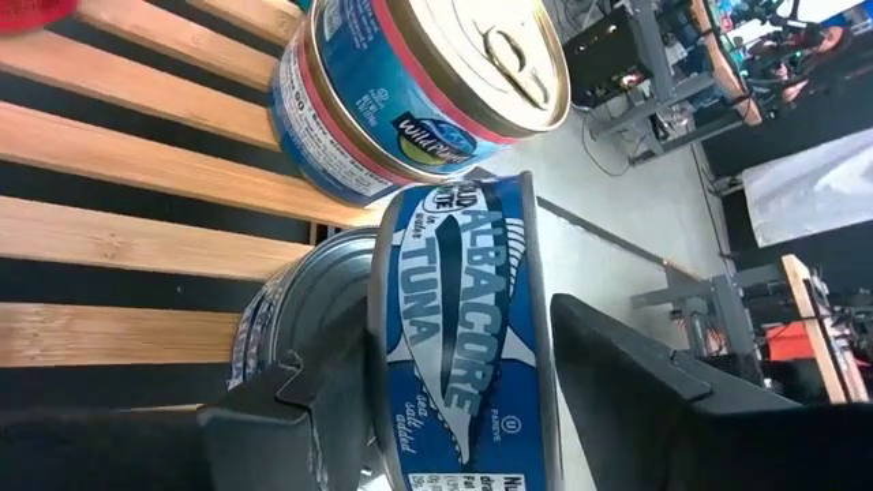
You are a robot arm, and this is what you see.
fingertip-to-blue albacore tin at [457, 328] distance:
0.023 m
